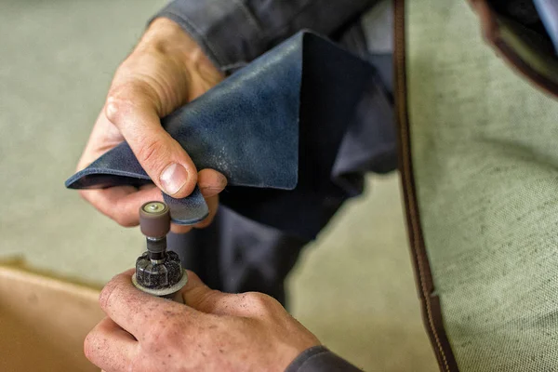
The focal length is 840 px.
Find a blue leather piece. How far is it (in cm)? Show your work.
Pixel: (261, 135)
Endpoints: (66, 185), (376, 76)
Size in pixels = √((376 - 66)² + (185 - 76)²) = 329 px
Physical size ≈ 19.5 cm
Depth = focal length × physical size / size in pixels = 840 × 19.5 / 329 = 49.8 cm
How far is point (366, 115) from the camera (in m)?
0.611
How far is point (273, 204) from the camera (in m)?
0.545
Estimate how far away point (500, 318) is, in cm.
47.7
